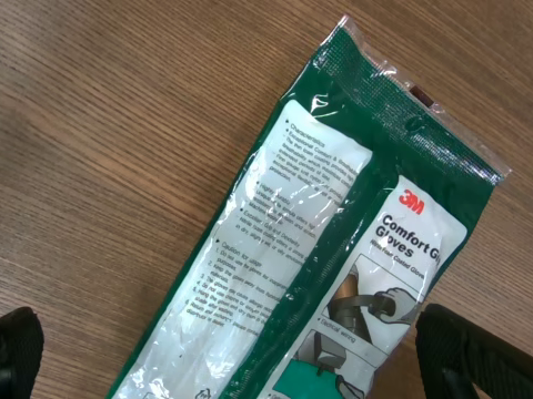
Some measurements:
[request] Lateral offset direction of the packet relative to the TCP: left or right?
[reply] right
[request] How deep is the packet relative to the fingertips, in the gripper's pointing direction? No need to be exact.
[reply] approx. 9 cm
